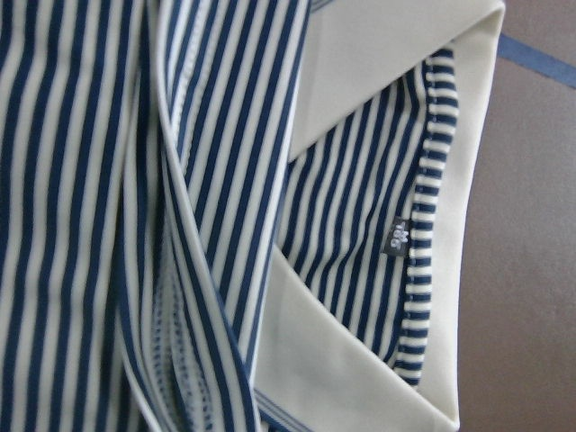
farther from viewpoint the spot at pixel (8, 62) vs the collar at (361, 80):
The collar at (361, 80)
farther from viewpoint the spot at pixel (328, 115) vs the spot at pixel (130, 85):
The spot at pixel (328, 115)
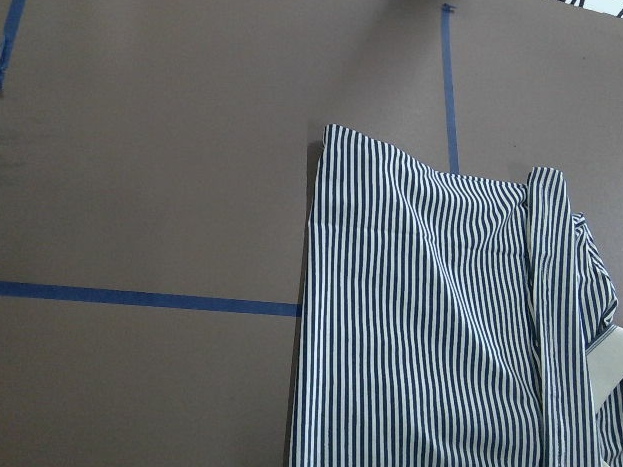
farther from viewpoint the spot at pixel (130, 133) vs the spot at pixel (415, 46):
The spot at pixel (415, 46)
farther from viewpoint the shirt at (437, 326) vs the spot at pixel (552, 120):
The spot at pixel (552, 120)
